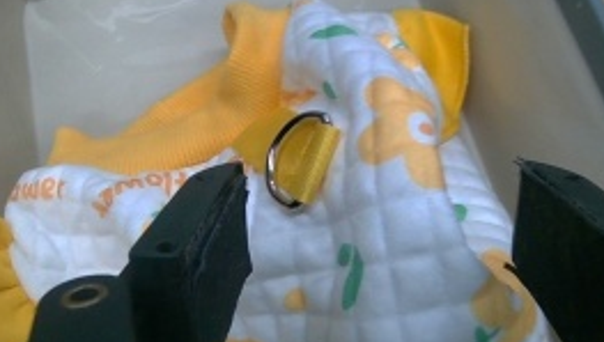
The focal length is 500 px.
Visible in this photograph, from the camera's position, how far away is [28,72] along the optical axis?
8.57 inches

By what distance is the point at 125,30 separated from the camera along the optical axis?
22.5cm

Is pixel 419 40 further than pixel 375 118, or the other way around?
pixel 419 40

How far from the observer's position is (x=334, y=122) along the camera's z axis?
12.3 centimetres

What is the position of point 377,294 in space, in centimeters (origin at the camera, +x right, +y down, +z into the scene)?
(1.6, 2.7, 10.6)

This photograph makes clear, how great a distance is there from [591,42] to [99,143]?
15.5 centimetres

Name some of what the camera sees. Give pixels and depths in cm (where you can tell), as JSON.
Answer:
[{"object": "metal D-ring", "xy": [297, 157]}, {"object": "small quilted garment", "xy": [384, 239], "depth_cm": 10.5}]

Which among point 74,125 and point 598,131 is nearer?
point 598,131

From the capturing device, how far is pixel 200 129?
6.72 inches

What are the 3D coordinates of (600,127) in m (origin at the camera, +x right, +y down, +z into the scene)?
(0.081, -0.012, 0.131)

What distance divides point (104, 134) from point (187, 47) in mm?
52

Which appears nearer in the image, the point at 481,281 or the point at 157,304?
the point at 157,304

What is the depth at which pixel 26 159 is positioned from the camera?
0.199 meters

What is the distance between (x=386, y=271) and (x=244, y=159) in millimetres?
59

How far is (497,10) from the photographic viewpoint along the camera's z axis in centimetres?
16.7

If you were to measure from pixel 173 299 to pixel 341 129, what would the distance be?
0.207 ft

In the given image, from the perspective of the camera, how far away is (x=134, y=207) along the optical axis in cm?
14.6

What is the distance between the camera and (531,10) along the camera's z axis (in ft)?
0.485
